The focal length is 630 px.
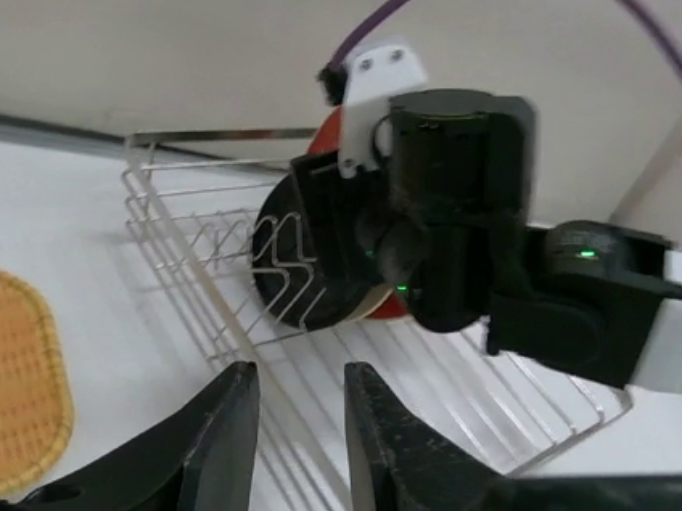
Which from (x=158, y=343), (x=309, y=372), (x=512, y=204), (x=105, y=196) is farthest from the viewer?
(x=105, y=196)

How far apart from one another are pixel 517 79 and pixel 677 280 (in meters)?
0.59

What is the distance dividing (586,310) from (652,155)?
32.58 inches

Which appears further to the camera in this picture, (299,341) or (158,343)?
(299,341)

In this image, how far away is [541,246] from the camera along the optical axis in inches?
12.84

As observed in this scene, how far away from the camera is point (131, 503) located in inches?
2.53

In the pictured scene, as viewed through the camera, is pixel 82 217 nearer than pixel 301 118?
Yes

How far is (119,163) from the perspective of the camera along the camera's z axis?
681 mm

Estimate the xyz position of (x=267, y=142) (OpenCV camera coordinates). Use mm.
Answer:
(-89, -136, 773)

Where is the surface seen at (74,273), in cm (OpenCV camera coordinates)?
(-23.2, 1.6, 54.0)

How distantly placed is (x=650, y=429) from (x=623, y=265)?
1.593 feet

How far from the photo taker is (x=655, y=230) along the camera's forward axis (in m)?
1.03

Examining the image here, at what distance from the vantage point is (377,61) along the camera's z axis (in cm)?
36.4

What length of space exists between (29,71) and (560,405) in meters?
0.65

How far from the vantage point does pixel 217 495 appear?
9.2 centimetres

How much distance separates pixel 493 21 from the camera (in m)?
0.77

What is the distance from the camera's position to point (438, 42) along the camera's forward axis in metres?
0.76

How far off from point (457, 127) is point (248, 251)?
361mm

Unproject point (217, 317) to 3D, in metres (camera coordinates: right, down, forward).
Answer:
(-0.113, 0.057, 0.571)

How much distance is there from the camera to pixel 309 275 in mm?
558

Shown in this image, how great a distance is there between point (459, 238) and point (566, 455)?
1.317 ft

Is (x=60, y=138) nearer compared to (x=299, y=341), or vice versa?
(x=299, y=341)

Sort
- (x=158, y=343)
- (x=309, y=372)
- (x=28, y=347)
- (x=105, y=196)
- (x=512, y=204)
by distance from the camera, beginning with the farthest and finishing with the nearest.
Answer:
(x=105, y=196) → (x=309, y=372) → (x=158, y=343) → (x=28, y=347) → (x=512, y=204)
